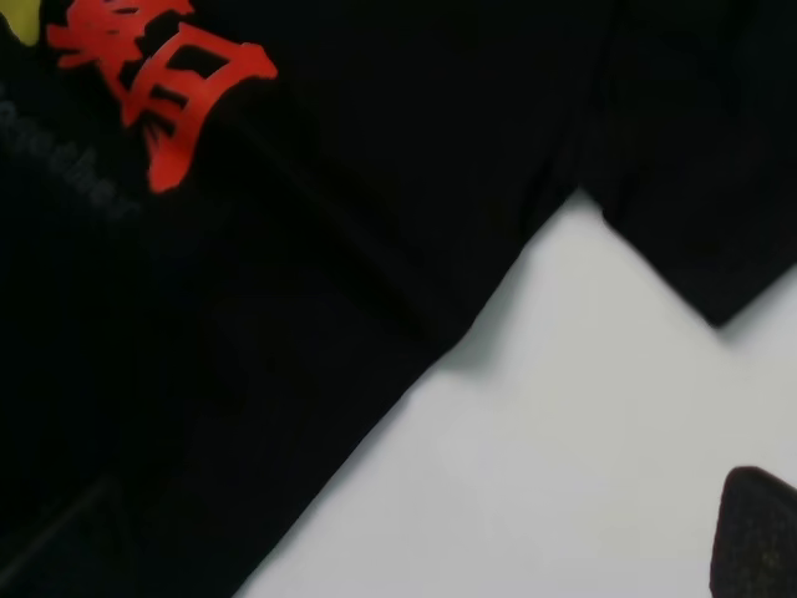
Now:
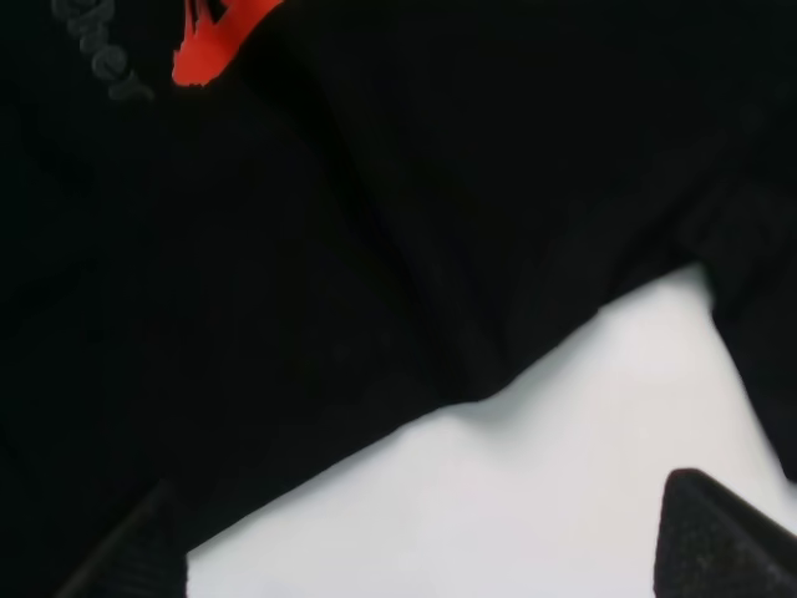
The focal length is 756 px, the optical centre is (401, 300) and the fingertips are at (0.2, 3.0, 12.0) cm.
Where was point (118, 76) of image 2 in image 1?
[111, 202]
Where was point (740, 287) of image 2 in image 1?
[618, 193]
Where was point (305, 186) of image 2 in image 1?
[275, 234]
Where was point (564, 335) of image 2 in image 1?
[500, 276]
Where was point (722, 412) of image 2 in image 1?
[643, 292]
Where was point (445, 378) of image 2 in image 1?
[423, 340]
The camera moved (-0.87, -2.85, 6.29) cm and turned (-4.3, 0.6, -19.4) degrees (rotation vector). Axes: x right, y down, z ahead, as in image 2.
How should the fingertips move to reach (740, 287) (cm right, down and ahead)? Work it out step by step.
Match in image 1: (618, 193)
Lens distortion: small
Without the rotation = (618, 193) rotated by (4.3, -0.6, 19.4) degrees = (645, 214)
Shift in x = 645 - 740 = -95 px
Pixels from centre = 645 - 401 = 244 px
Depth = (focal length * move right - pixels from centre * move ahead) / shift = (756 * (-0.87) - 244 * 6.29) / (-95) = (-657.72 - 1534.76) / (-95) = -2192.48 / (-95) = 23.1 cm
Right of the camera: about 10.2 cm
Down from the camera: about -0.4 cm
From the fingertips = (right, down, depth) - fingertips = (10.2, -0.4, 23.1) - (0.2, 3.0, 12.0) = (10.0, -3.4, 11.1) cm
Between the fingers? no
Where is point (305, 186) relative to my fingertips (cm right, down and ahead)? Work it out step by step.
Match in image 1: (275, 234)
Lens distortion: small
Without the rotation = (275, 234) rotated by (4.3, -0.6, 19.4) degrees = (305, 137)
Shift in y = 137 - 186 = -49 px
Pixels from centre = 137 - 300 = -163 px
Depth = (focal length * move down - pixels from centre * move ahead) / shift = (756 * (-2.85) - (-163) * 6.29) / (-49) = (-2154.6 - (-1025.27)) / (-49) = -1129.33 / (-49) = 23.0 cm
Right of the camera = (x - centre x) * depth / focal length = (305 - 401) * 23.0 / 756 = -2.9 cm
Down from the camera = (y - centre y) * depth / focal length = (186 - 300) * 23.0 / 756 = -3.5 cm
From the fingertips = (right, down, depth) - fingertips = (-2.9, -3.5, 23.0) - (0.2, 3.0, 12.0) = (-3.1, -6.5, 11.0) cm
Between the fingers? no
